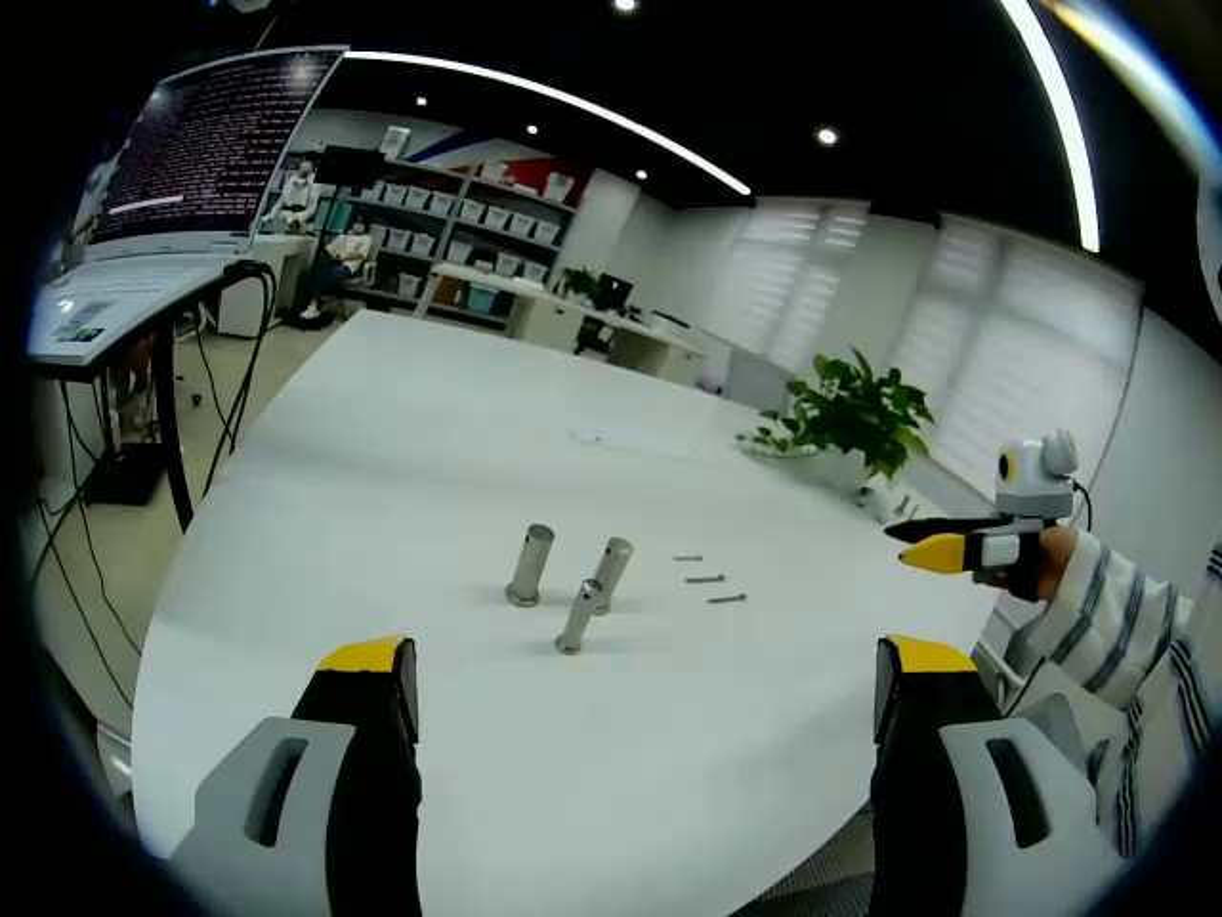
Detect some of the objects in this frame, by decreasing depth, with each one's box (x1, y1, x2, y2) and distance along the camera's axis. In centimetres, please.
1. white window blind: [705, 201, 865, 373]; 323.8 cm
2. white desk: [416, 262, 705, 388]; 284.3 cm
3. green potted plant: [737, 350, 934, 487]; 84.0 cm
4. white desk: [134, 311, 995, 917]; 30.5 cm
5. metal cylinder: [592, 537, 634, 615]; 29.7 cm
6. metal cylinder: [504, 523, 554, 608]; 29.4 cm
7. metal cylinder: [556, 579, 601, 655]; 27.7 cm

